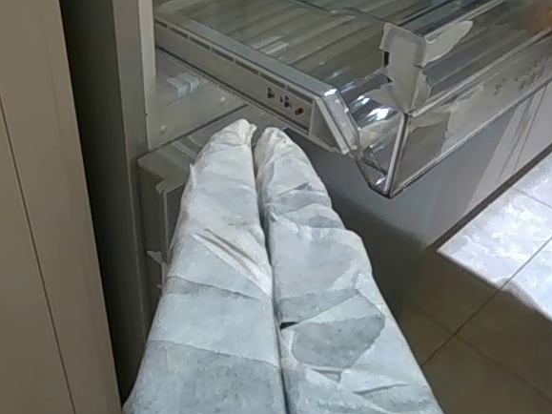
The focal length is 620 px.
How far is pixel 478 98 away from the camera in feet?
1.671

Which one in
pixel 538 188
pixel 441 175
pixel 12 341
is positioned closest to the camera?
pixel 12 341

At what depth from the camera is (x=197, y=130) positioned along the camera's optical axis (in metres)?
0.607

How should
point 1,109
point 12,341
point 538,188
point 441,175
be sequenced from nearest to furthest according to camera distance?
point 1,109, point 12,341, point 441,175, point 538,188

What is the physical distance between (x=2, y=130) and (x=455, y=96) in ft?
1.166

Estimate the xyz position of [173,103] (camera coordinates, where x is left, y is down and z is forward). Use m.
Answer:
(0.102, -0.101, 0.598)

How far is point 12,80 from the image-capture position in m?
0.462

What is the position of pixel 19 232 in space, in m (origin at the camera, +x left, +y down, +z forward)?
(0.244, 0.025, 0.562)

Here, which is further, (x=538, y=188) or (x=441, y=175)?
(x=538, y=188)

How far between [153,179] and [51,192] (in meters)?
0.096

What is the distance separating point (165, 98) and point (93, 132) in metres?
0.078

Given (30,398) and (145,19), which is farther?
(30,398)

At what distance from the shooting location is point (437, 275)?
166.3cm

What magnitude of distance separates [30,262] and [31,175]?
0.108 m

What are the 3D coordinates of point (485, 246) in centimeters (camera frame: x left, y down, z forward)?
(-55.3, 10.7, 175.9)

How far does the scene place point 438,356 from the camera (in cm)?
146.6

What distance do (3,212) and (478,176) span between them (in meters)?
1.340

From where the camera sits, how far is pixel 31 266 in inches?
23.65

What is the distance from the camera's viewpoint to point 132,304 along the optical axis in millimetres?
725

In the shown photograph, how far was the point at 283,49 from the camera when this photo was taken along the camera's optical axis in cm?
54.1

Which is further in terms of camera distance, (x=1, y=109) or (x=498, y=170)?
(x=498, y=170)

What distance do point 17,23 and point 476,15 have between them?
32.4 cm

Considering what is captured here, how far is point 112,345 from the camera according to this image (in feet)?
2.746
